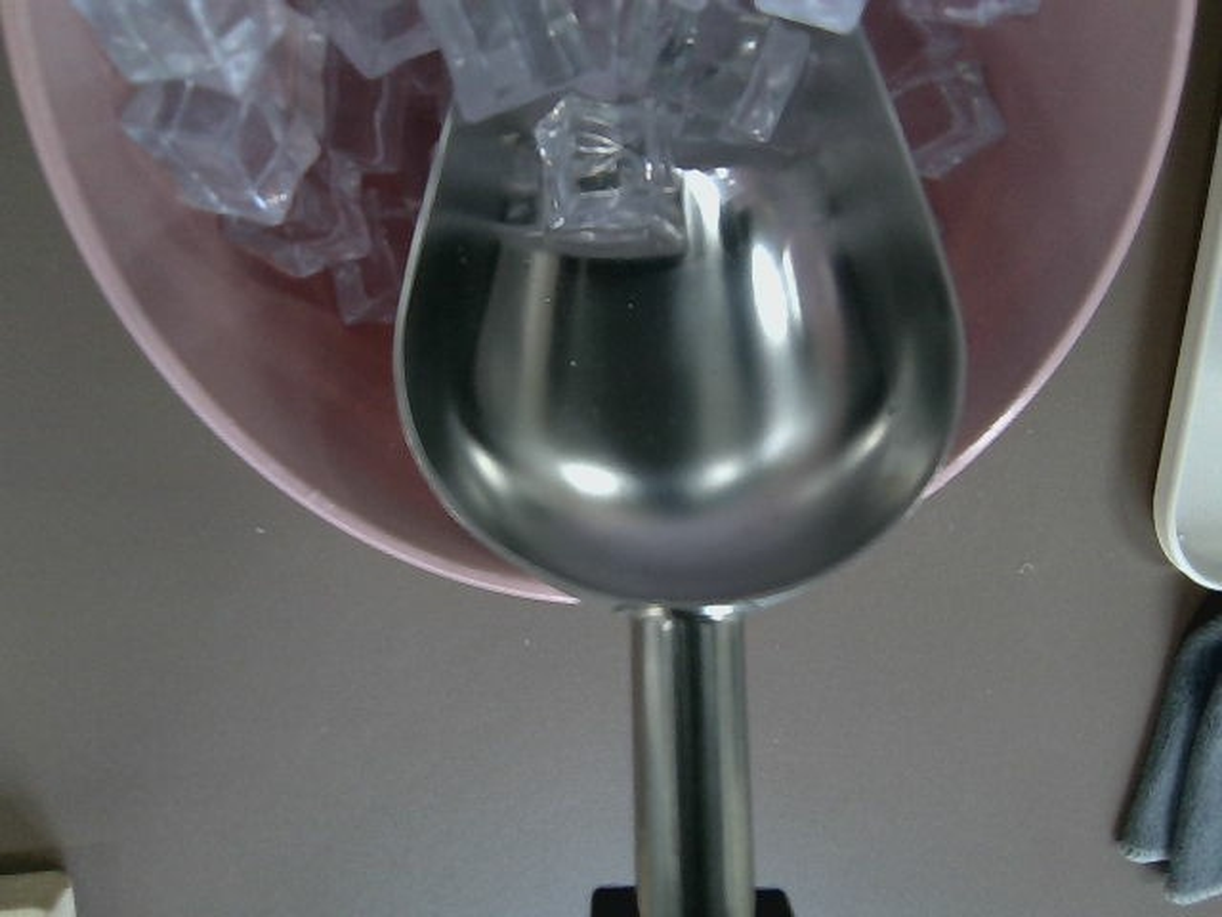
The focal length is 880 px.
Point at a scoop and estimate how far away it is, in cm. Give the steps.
Position in the image: (676, 434)
Edge pixels: (488, 544), (949, 436)
Size in pixels = √((949 - 488)² + (544 - 436)²) = 473 px
Actual size ≈ 8.7 cm
Depth = focal length · actual size / size in pixels = 880 · 8.7 / 473 = 16.2 cm
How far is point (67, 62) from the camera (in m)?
0.15
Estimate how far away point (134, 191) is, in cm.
16.3
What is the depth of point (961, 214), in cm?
21.0
